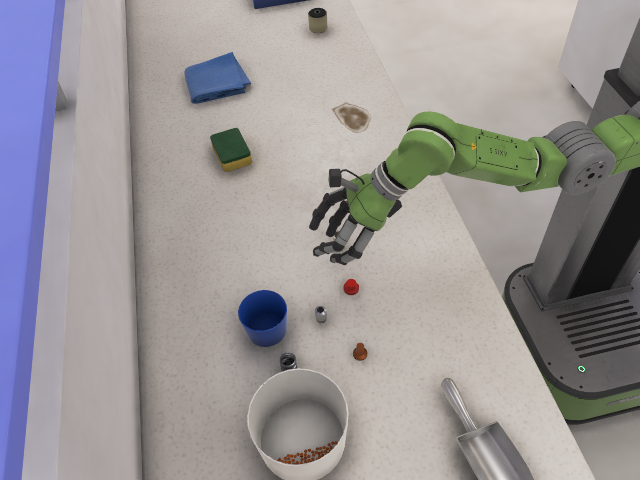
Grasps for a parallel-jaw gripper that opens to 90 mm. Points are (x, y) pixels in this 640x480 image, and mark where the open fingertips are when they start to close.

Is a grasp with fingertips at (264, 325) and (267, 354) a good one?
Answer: Yes

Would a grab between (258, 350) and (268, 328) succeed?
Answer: Yes

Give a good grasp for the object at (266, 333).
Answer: [[264, 328], [270, 349]]

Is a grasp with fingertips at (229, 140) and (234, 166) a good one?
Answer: No

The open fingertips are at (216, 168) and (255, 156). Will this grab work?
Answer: Yes

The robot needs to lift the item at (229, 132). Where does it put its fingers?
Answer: [[212, 158], [250, 147]]

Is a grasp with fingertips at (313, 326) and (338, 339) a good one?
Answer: No

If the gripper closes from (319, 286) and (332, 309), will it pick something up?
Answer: No

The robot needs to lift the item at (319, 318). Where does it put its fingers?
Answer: [[309, 318], [332, 316]]

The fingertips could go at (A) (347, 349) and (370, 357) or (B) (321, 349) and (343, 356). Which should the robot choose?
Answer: A

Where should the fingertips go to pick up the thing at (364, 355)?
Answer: [[348, 353], [371, 353]]

